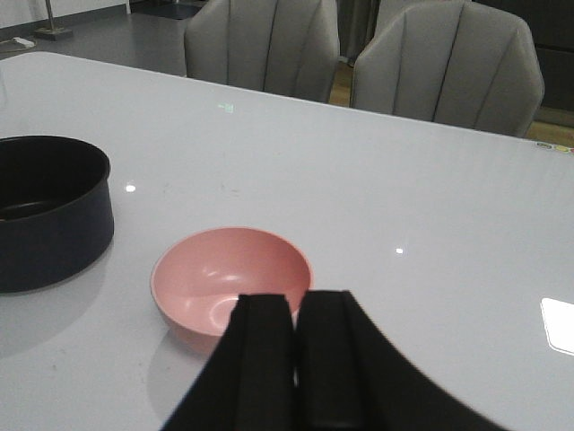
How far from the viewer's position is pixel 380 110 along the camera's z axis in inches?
50.27

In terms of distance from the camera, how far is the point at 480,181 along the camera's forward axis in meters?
0.680

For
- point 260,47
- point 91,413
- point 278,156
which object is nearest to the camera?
point 91,413

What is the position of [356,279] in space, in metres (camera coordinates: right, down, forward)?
(0.077, 0.079, 0.471)

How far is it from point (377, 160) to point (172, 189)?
1.075 ft

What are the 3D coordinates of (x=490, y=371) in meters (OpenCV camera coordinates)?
(0.179, 0.144, 0.387)

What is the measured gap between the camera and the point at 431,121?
1305 millimetres

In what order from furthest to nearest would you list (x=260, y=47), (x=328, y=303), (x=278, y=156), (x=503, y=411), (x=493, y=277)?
1. (x=260, y=47)
2. (x=278, y=156)
3. (x=493, y=277)
4. (x=503, y=411)
5. (x=328, y=303)

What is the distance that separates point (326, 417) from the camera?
0.077m

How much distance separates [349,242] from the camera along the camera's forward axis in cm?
52.5

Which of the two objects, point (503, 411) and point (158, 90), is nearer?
point (503, 411)

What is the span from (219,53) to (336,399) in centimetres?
142.3

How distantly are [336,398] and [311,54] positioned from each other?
4.303ft

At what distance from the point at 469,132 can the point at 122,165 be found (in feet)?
2.045

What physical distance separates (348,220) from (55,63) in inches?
31.65

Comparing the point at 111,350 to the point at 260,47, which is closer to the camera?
the point at 111,350

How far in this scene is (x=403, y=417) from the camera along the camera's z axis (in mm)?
69

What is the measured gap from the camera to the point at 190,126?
76.8 cm

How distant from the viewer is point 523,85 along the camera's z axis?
3.672 ft

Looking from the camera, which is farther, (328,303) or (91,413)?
(91,413)

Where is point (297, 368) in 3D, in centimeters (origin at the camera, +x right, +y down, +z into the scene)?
(0.3, 3.5, 9.5)

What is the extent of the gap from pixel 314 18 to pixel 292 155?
76.1 centimetres

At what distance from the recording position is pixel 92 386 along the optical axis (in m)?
0.344
